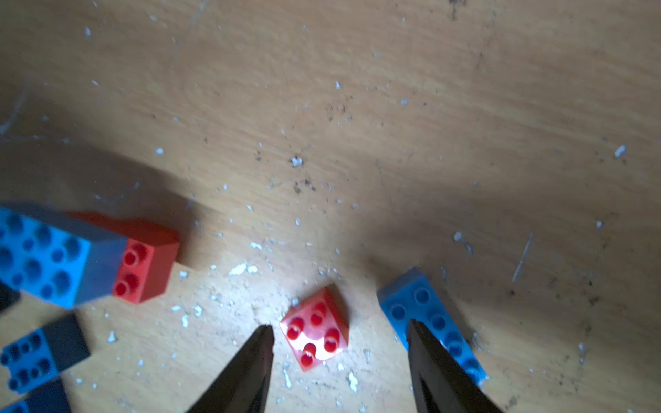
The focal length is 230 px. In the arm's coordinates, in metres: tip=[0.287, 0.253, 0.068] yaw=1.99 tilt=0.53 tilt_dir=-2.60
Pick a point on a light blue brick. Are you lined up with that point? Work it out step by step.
Light blue brick: pixel (60, 255)
Spot straight below the gripper: (341, 293)
Error right in the picture ≈ -0.132 m
Error up in the picture ≈ 0.028 m
Picture right, in the arm's axes = (cos(yaw), sin(yaw)) = (cos(1.99), sin(1.99)) = (-0.407, 0.913)
Picture up, in the arm's axes = (-sin(yaw), cos(yaw)) = (-0.913, -0.407)
Move = error right × picture right + error up × picture up = -0.132 × (-0.407, 0.913) + 0.028 × (-0.913, -0.407) = (0.028, -0.132) m
Target = tip + move = (0.287, 0.253) + (0.028, -0.132) = (0.315, 0.121) m
Distance to move = √(0.028² + (-0.132)²) = 0.135 m
Lined up (within 0.02 m)? 0.135 ≥ 0.02, so no
